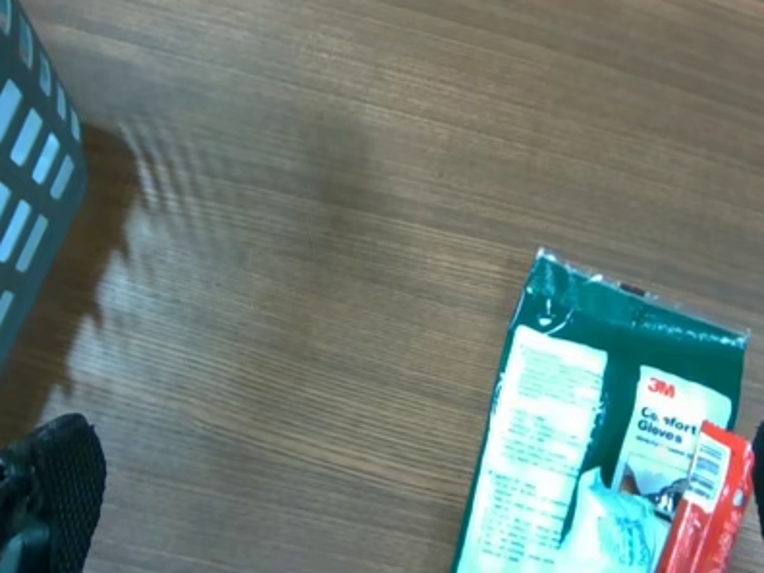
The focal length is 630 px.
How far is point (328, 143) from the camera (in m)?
0.372
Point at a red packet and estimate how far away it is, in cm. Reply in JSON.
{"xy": [709, 512], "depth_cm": 32.8}
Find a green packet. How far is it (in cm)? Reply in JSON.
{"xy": [618, 371], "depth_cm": 34.2}
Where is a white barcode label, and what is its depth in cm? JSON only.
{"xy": [709, 469], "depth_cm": 33.5}
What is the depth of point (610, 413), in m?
0.334
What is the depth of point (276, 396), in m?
0.327
